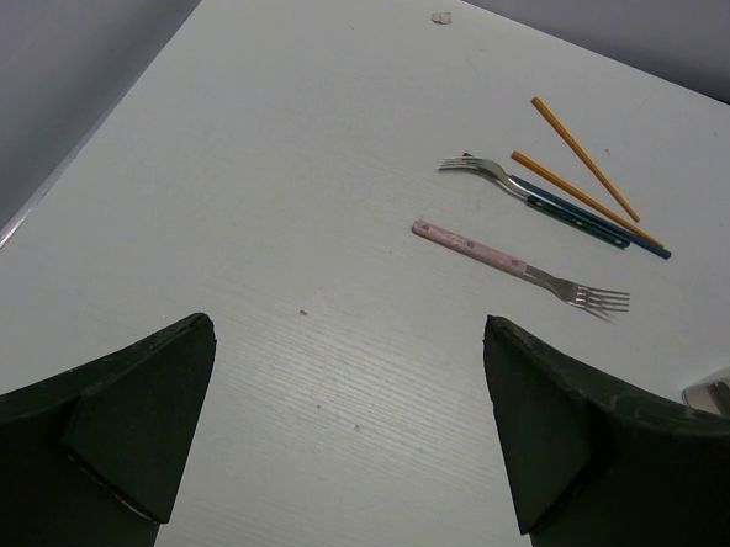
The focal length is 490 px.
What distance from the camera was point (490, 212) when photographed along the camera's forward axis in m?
0.495

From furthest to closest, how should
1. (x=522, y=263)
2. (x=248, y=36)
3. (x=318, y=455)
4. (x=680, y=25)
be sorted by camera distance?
1. (x=680, y=25)
2. (x=248, y=36)
3. (x=522, y=263)
4. (x=318, y=455)

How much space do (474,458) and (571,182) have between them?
12.57 inches

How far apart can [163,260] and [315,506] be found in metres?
0.237

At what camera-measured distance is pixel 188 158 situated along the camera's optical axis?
46.3 centimetres

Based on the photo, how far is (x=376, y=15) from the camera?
59.4 centimetres

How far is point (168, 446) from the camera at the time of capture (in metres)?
0.116

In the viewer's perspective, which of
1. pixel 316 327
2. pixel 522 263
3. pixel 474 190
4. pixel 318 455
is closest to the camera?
pixel 318 455

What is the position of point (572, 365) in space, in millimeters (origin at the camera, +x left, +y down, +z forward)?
(-43, 19, 101)

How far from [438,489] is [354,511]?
67mm

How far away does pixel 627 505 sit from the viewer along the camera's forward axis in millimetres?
68

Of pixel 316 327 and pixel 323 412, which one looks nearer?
pixel 323 412

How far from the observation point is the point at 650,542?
0.215ft

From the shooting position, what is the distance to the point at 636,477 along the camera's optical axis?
0.210 feet

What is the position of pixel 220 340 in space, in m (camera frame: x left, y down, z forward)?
(0.118, 0.055, 0.395)

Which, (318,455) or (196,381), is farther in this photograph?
(318,455)

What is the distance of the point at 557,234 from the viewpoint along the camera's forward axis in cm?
49.7

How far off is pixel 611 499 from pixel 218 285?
38.1cm

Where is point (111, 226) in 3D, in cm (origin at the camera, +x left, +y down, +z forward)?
(22.2, -4.2, 42.1)

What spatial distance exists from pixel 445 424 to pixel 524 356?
307 millimetres

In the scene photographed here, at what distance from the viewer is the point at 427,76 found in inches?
22.17

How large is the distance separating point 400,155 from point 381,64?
13.2 centimetres

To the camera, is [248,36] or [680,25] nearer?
[248,36]
